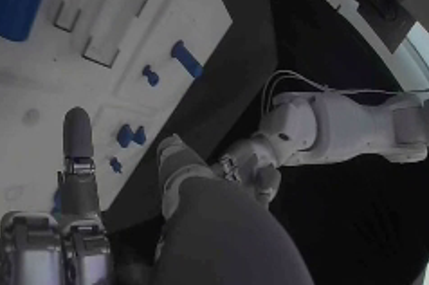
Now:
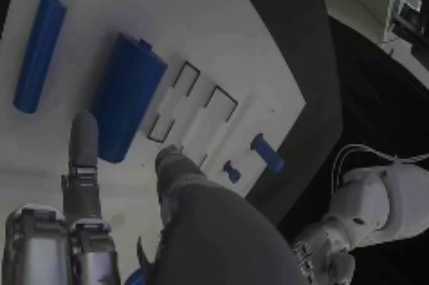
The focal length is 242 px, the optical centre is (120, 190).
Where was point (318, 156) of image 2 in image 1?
[251, 84]
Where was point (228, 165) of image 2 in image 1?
[147, 69]
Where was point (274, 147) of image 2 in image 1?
[199, 59]
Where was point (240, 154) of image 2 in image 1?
[160, 59]
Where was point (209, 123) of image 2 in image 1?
[118, 15]
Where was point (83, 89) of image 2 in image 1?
out of view
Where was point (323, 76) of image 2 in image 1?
out of view
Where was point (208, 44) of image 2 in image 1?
out of view
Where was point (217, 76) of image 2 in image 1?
out of view
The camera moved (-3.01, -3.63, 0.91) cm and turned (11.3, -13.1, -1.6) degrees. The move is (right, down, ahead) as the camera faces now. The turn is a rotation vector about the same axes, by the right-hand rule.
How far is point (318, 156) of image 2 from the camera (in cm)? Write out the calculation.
Match in image 1: (251, 84)
Lens distortion: too large to triangulate
Depth by eye ≈ 48.9 cm
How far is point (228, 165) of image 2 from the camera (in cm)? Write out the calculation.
Match in image 1: (147, 69)
Lens distortion: too large to triangulate
Depth by eye ≈ 26.7 cm
